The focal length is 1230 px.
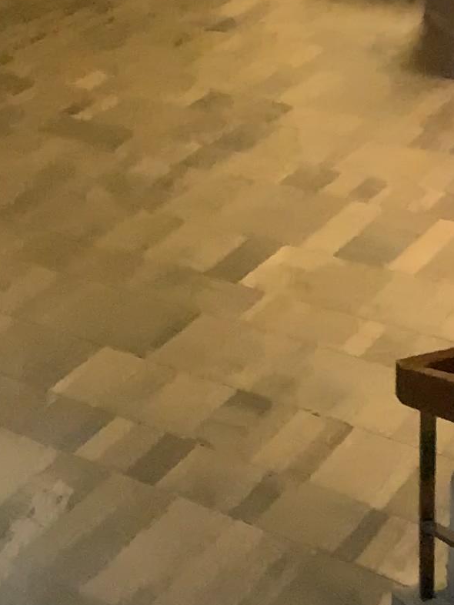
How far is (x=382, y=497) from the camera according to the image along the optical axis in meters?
4.48

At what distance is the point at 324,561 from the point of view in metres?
4.20

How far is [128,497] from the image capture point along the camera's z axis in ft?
15.2

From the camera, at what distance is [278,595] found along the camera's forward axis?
407cm

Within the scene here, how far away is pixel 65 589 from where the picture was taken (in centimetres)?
418
